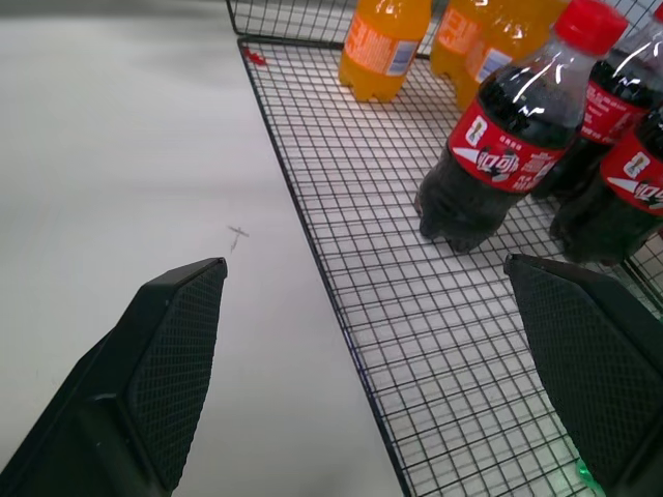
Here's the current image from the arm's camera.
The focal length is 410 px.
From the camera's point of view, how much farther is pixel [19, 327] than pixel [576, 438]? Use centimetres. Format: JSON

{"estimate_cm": 11.2}

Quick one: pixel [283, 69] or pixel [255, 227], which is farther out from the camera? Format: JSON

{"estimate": "pixel [283, 69]"}

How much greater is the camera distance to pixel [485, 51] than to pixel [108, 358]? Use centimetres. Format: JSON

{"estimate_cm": 31.5}

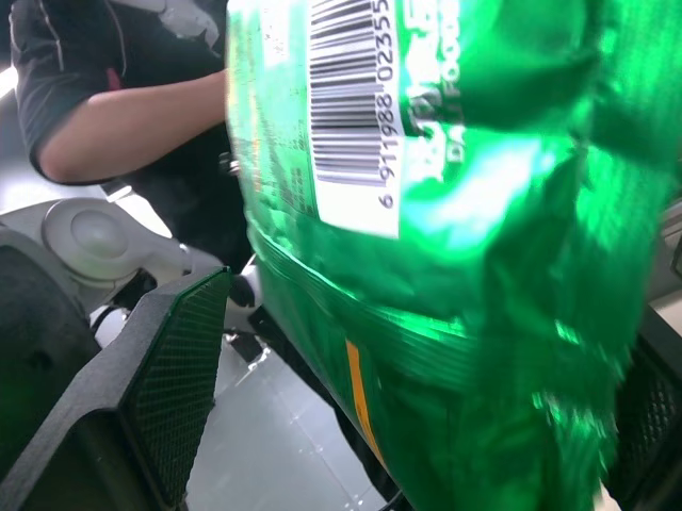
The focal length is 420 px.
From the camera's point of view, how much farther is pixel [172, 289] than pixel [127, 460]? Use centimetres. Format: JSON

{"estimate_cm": 2.4}

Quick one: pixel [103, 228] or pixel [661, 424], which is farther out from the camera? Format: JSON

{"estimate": "pixel [103, 228]"}

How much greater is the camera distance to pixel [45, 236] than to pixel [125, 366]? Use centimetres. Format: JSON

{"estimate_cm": 16.4}

